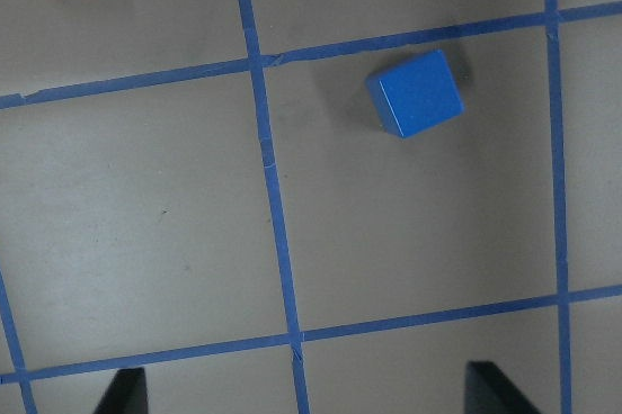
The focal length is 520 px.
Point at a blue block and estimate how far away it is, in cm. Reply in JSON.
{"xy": [415, 97], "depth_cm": 37.6}
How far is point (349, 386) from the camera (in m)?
0.474
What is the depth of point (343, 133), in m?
0.430
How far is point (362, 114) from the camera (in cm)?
42.8
